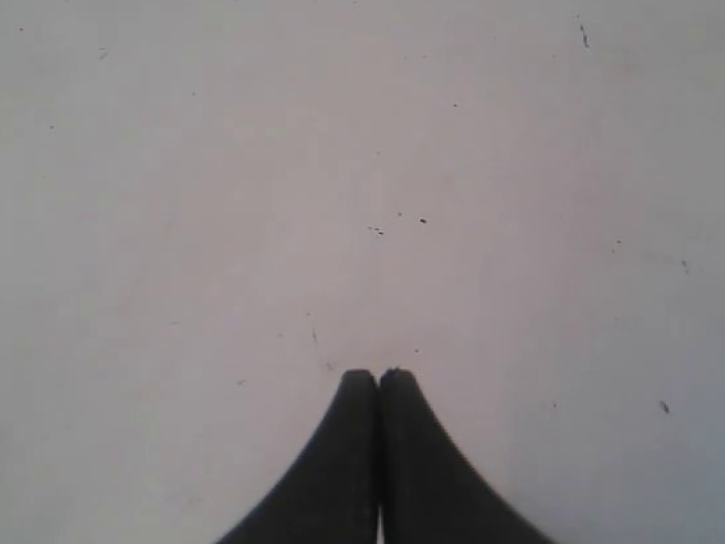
[INFO] farther from lens, the spot at (336, 203) or the spot at (122, 450): the spot at (336, 203)
[INFO] farther one between the spot at (1, 150) and the spot at (9, 410): the spot at (1, 150)
[INFO] camera range to the spot at (22, 90): 16.3 inches
[INFO] farther target (the spot at (528, 461), the spot at (28, 327)): the spot at (28, 327)
[INFO] point-to-point distance the spot at (9, 410)–the spot at (336, 203): 6.6 inches
[INFO] the spot at (22, 90) to the spot at (28, 327) dist: 7.9 inches
